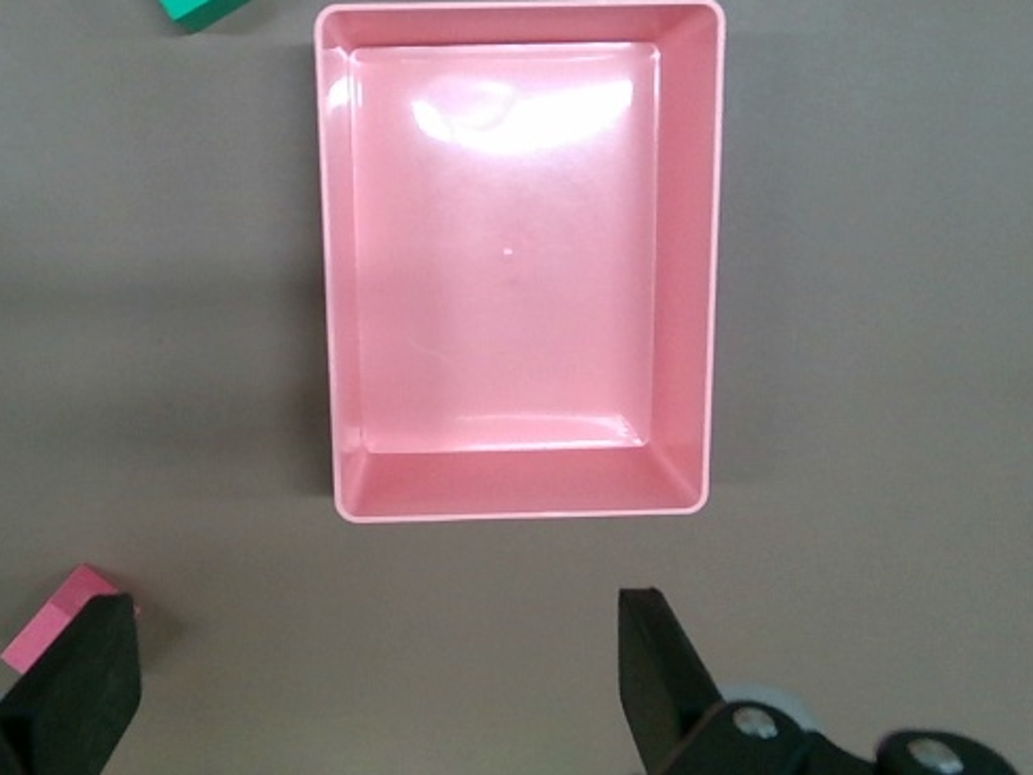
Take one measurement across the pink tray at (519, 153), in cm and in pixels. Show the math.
Real span ≈ 32.2 cm
Edges: (519, 4), (528, 516)
Apparent span = √((528 − 519)² + (516 − 4)²) = 512 px
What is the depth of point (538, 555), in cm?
63.4
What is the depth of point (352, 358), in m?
0.582
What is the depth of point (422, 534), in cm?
63.1
